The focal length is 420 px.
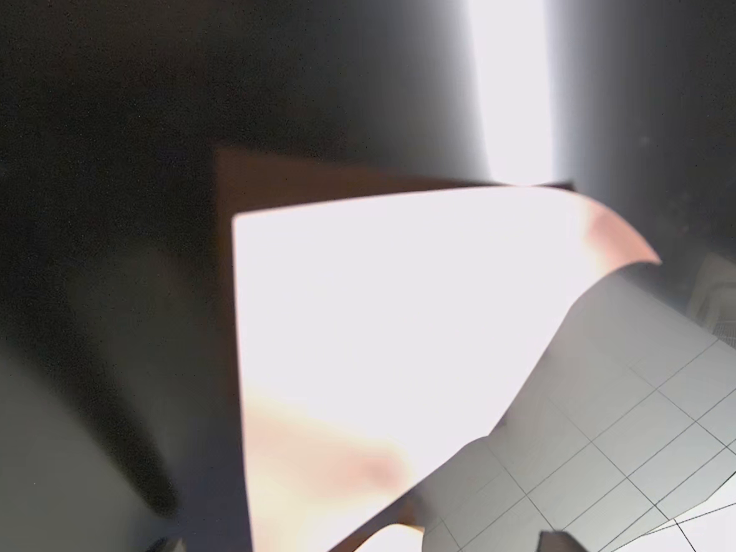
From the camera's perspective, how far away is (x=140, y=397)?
0.219 feet

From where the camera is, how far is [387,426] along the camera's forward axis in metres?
0.102

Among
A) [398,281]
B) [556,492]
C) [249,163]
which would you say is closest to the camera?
[249,163]

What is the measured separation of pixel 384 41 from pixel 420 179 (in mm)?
19

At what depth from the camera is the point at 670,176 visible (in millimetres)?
89

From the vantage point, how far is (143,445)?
73 mm

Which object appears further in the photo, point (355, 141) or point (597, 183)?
point (597, 183)

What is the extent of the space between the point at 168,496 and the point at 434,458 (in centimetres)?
7.5

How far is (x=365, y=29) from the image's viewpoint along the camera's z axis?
0.165 ft

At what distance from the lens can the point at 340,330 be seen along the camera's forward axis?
75mm

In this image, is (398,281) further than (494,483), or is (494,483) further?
(494,483)

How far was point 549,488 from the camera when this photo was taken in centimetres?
19.8

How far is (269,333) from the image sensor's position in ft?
0.225

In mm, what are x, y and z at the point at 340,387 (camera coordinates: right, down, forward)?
(-6, 22, 84)

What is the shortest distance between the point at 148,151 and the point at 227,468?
0.067 m

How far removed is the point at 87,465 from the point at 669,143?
0.393ft

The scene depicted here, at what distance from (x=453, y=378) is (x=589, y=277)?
0.122ft

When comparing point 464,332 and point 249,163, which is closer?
point 249,163

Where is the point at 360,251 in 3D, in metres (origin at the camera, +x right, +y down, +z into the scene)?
(-0.001, -0.003, 0.067)

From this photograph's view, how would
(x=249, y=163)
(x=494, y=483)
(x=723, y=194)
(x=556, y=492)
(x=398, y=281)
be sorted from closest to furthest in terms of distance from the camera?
(x=249, y=163) < (x=398, y=281) < (x=723, y=194) < (x=494, y=483) < (x=556, y=492)

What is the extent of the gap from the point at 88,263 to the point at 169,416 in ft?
0.108

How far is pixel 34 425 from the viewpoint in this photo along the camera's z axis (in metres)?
0.061

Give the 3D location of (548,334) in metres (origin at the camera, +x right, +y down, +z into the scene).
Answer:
(0.045, 0.014, 0.108)
